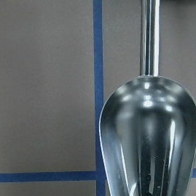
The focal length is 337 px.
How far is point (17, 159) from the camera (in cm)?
37.6
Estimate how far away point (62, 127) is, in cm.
37.5
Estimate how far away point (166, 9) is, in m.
0.375
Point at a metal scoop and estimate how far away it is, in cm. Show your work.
Pixel: (150, 145)
Opposite edges: (108, 97), (191, 97)
Span in the image = 191 - 108 = 83 px
True span ~ 7.8 cm
Distance from the camera = focal length * true span / span in the image = 337 * 7.8 / 83 = 31.7 cm
